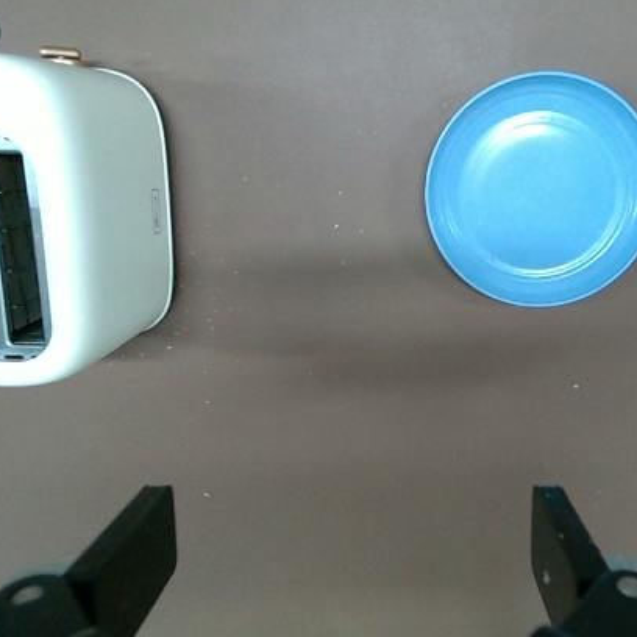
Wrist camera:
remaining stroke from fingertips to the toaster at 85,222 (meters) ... 0.24
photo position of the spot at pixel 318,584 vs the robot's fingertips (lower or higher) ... lower
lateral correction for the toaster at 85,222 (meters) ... left: 0.19
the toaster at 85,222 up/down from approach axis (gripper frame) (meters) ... up: 0.07
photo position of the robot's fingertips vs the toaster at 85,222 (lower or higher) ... lower
